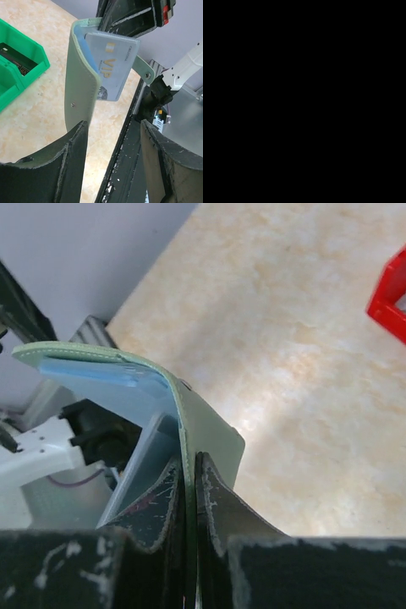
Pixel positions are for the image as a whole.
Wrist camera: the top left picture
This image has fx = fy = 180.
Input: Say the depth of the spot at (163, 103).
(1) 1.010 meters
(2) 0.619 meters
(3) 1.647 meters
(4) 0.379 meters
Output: (2) 0.619 meters
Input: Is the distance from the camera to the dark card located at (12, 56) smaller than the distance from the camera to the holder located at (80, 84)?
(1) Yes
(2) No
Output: (2) No
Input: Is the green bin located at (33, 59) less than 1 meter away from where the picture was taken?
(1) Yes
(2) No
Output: (1) Yes
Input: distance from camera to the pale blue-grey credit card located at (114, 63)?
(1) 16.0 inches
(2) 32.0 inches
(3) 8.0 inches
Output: (3) 8.0 inches
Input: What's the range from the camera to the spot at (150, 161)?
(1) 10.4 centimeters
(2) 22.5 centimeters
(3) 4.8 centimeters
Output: (1) 10.4 centimeters
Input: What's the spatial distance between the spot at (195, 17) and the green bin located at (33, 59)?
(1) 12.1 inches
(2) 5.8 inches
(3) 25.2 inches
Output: (3) 25.2 inches
